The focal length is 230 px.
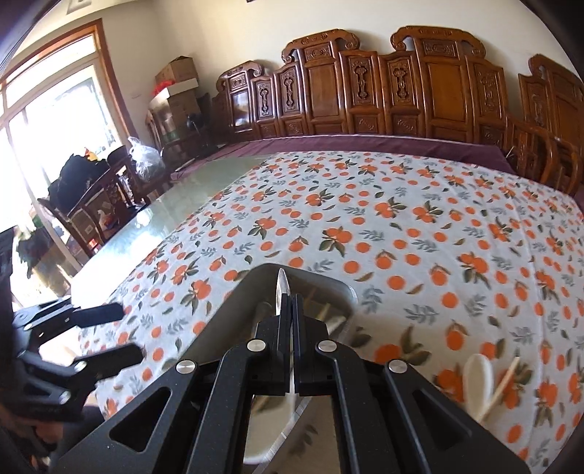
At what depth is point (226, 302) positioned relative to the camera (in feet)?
0.713

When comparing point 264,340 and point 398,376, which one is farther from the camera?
point 264,340

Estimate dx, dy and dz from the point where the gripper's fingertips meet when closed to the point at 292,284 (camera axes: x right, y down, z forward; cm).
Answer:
(0.0, 0.6, 11.8)

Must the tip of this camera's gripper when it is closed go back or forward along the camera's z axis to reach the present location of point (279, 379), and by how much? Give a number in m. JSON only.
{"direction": "back", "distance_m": 0.061}

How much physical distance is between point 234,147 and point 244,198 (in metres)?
1.250

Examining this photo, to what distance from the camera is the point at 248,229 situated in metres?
0.409

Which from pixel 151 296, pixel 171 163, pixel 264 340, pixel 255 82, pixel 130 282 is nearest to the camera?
pixel 264 340

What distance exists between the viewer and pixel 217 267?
1.145ft

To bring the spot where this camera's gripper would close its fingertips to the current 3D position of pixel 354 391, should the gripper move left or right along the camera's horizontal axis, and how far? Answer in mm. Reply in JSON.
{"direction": "right", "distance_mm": 19}

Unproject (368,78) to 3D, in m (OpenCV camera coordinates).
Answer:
(0.420, -0.907, 0.913)

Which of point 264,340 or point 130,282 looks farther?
point 130,282

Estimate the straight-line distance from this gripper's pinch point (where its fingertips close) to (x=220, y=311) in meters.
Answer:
0.114

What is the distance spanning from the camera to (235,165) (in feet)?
2.483

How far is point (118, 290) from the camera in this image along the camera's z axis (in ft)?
1.228

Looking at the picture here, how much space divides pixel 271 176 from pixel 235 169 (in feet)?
0.648

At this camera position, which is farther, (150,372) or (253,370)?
(150,372)

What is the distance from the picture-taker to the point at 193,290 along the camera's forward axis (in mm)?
322

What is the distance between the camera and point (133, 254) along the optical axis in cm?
47.5

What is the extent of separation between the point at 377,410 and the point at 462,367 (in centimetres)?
18.3

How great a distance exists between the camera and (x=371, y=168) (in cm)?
48.6

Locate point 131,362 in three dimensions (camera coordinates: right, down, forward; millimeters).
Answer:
(-110, 81, 110)

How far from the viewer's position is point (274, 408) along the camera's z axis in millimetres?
163

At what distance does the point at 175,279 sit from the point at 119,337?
15.3 centimetres

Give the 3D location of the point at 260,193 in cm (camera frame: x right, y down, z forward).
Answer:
(-7.2, -12.3, 51.6)

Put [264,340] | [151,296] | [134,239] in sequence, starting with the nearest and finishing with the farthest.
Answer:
[264,340] → [151,296] → [134,239]

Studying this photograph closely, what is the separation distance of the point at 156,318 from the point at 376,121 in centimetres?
127.1

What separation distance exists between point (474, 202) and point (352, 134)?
952 millimetres
